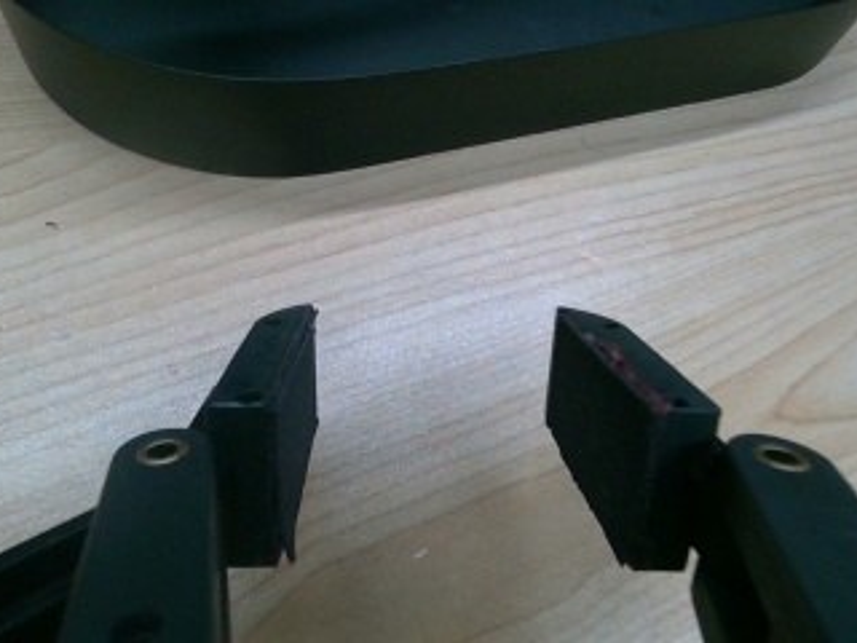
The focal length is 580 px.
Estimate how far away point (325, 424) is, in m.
0.119
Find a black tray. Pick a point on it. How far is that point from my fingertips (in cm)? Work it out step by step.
Where the fingertips would meet: pixel (427, 360), depth ≈ 11.4 cm
Black tray: pixel (258, 87), depth ≈ 12.5 cm
Forward = object depth - fingertip depth = 12.5 - 11.4 = 1.1 cm
Right of the fingertips ≈ -3.5 cm
Down from the fingertips ≈ -5.8 cm
Distance = √(forward² + right² + down²) = √(1.1² + (-3.5)² + (-5.8)²) = 6.9 cm
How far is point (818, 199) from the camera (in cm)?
16.8
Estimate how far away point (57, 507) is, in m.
0.106
